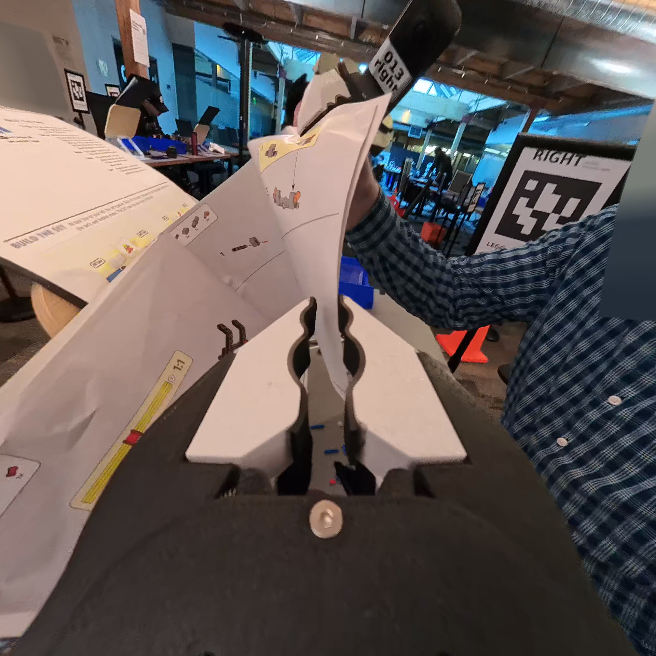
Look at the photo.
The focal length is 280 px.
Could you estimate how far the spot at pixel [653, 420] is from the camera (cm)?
27.6 centimeters

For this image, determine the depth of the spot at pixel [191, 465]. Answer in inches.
2.4 inches

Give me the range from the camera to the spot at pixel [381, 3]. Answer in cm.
310.2 centimeters

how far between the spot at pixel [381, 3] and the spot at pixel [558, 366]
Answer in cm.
461.3 centimeters

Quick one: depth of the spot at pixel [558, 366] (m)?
0.376 meters

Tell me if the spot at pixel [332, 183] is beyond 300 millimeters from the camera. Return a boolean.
false

